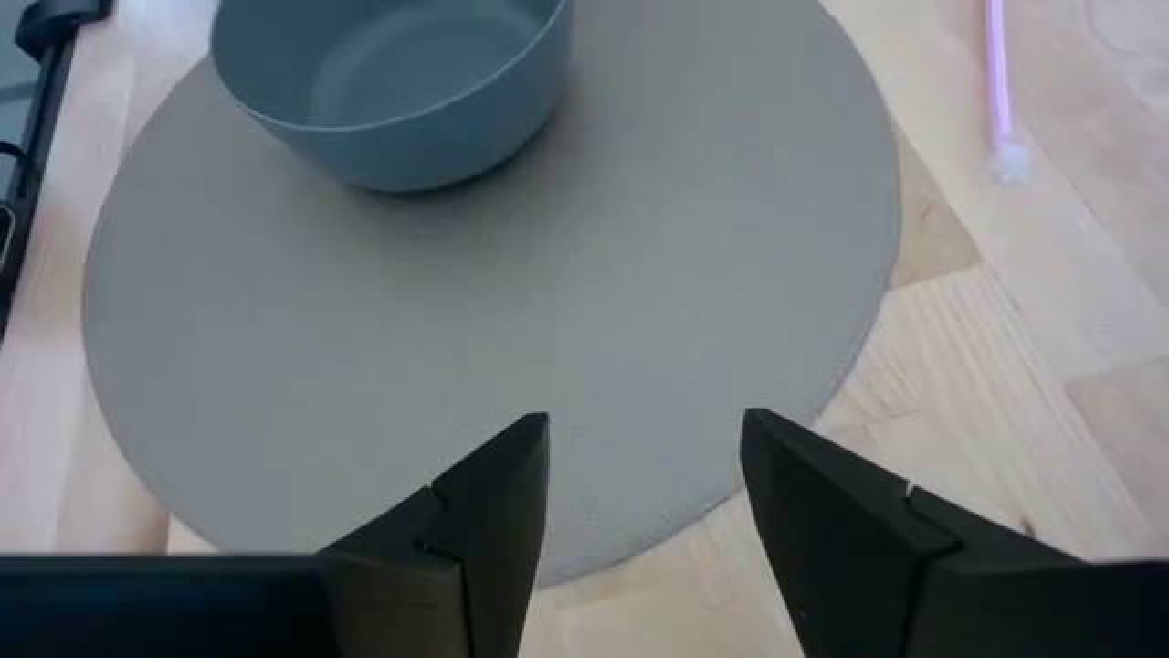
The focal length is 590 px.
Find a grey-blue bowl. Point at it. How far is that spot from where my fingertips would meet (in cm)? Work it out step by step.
Where the fingertips would meet: pixel (643, 434), depth ≈ 10.9 cm
Grey-blue bowl: pixel (404, 88), depth ≈ 31.1 cm
Ahead = object depth - fingertip depth = 31.1 - 10.9 = 20.2 cm
Right of the fingertips ≈ -10.7 cm
Down from the fingertips ≈ -14.8 cm
Straight-line distance = √(ahead² + right² + down²) = √(20.2² + (-10.7)² + (-14.8)²) = 27.2 cm
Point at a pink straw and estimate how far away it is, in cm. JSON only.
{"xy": [1012, 158], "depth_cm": 24.7}
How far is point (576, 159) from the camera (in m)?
0.277
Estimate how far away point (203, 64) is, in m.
0.348
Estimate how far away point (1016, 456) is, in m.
0.198
